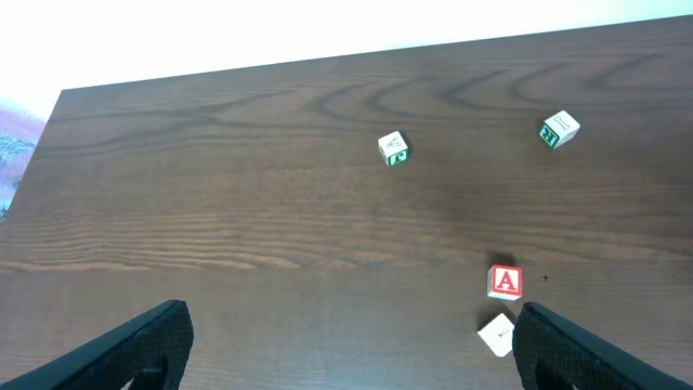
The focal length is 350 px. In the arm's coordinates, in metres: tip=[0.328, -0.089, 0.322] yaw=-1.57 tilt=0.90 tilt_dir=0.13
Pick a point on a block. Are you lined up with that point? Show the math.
Block: pixel (504, 280)
Going straight down, the gripper lands at: (392, 348)
Error right in the image ≈ 0.122 m
Error up in the image ≈ 0.068 m
Image right, in the arm's axes = (cos(yaw), sin(yaw)) = (cos(-1.57), sin(-1.57)) = (0.001, -1.000)
Image up, in the arm's axes = (-sin(yaw), cos(yaw)) = (1.000, 0.001)
Move = error right × image right + error up × image up = 0.122 × (0.001, -1.000) + 0.068 × (1.000, 0.001) = (0.068, -0.122) m
Target = tip + move = (0.328, -0.089) + (0.068, -0.122) = (0.396, -0.211) m
Distance to move = √(0.068² + (-0.122)²) = 0.140 m
Lined up (within 0.02 m)? 0.140 ≥ 0.02, so no
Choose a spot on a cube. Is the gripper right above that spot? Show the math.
Cube: pixel (561, 126)
Going straight down, the gripper lands at: (392, 348)
Error right in the image ≈ 0.218 m
Error up in the image ≈ 0.252 m
Image right, in the arm's axes = (cos(yaw), sin(yaw)) = (cos(-1.57), sin(-1.57)) = (0.001, -1.000)
Image up, in the arm's axes = (-sin(yaw), cos(yaw)) = (1.000, 0.001)
Move = error right × image right + error up × image up = 0.218 × (0.001, -1.000) + 0.252 × (1.000, 0.001) = (0.252, -0.218) m
Target = tip + move = (0.328, -0.089) + (0.252, -0.218) = (0.580, -0.307) m
Distance to move = √(0.252² + (-0.218)²) = 0.333 m
Lined up (within 0.02 m)? 0.333 ≥ 0.02, so no
